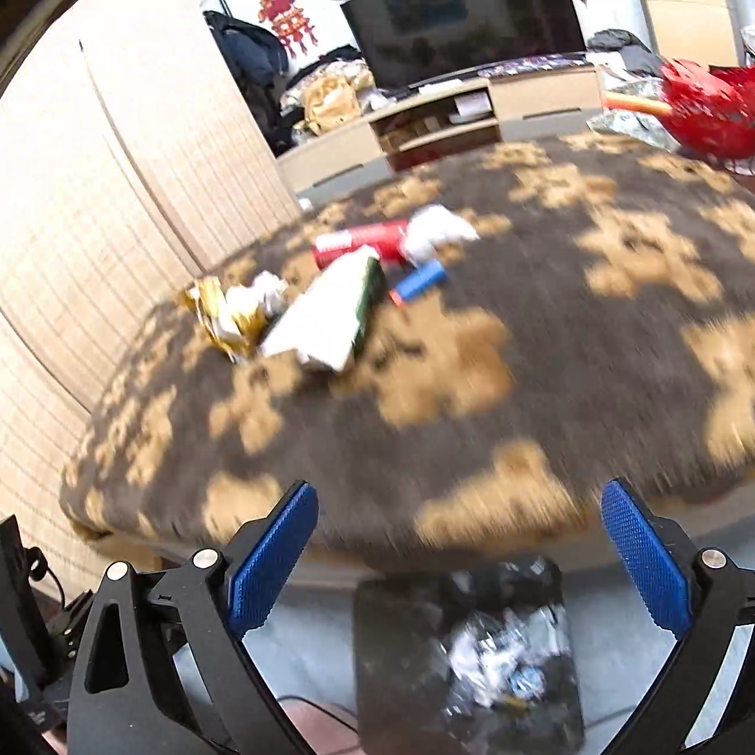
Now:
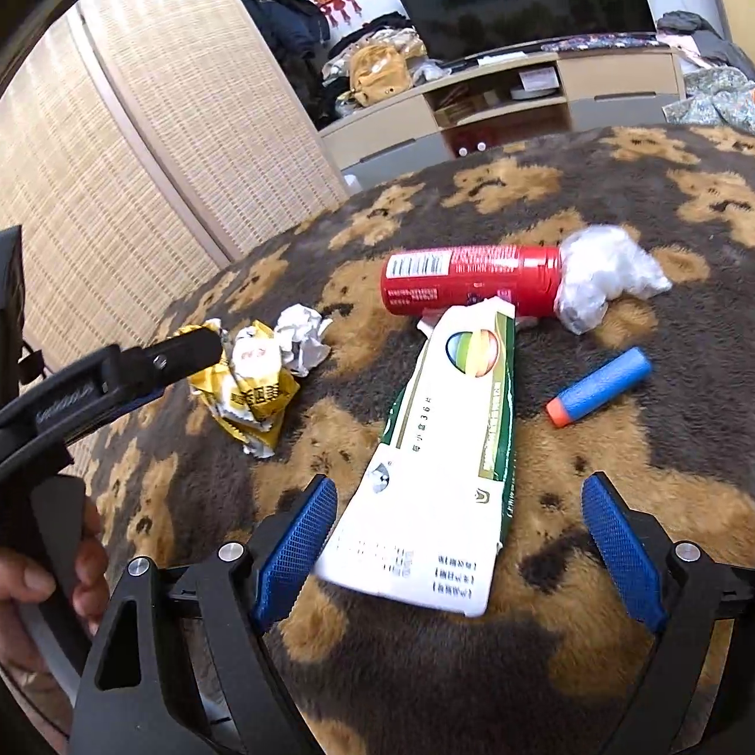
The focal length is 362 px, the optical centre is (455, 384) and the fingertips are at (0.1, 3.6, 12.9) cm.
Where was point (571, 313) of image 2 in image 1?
[409, 253]
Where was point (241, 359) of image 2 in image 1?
[232, 298]
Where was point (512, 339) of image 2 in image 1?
[373, 265]
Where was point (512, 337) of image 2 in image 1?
[373, 264]
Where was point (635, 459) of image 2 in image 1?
[435, 313]
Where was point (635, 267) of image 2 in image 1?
[454, 229]
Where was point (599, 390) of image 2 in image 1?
[418, 284]
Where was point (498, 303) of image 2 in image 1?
[370, 252]
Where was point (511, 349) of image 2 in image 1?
[371, 268]
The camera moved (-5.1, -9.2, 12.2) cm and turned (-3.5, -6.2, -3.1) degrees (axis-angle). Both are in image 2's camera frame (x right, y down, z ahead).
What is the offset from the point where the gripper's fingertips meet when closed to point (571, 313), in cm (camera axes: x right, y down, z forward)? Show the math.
Match in image 1: (409, 253)
Lens distortion: too large to triangulate
Depth by eye ≈ 15.0 cm
Right of the camera ≈ 5.0 cm
Down from the camera ≈ -3.1 cm
From the fingertips = (right, down, depth) - fingertips = (5.0, -3.1, 15.0) - (0.1, 3.6, 12.9) = (4.9, -6.7, 2.1) cm
Is that point where the fingertips would close? no
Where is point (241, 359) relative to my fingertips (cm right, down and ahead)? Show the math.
Match in image 1: (232, 298)
Lens distortion: too large to triangulate
Depth by eye ≈ 17.6 cm
Right of the camera ≈ -11.9 cm
Down from the camera ≈ -1.4 cm
From the fingertips = (right, down, depth) - fingertips = (-11.9, -1.4, 17.6) - (0.1, 3.6, 12.9) = (-12.0, -5.0, 4.7) cm
Is that point where the fingertips would close? no
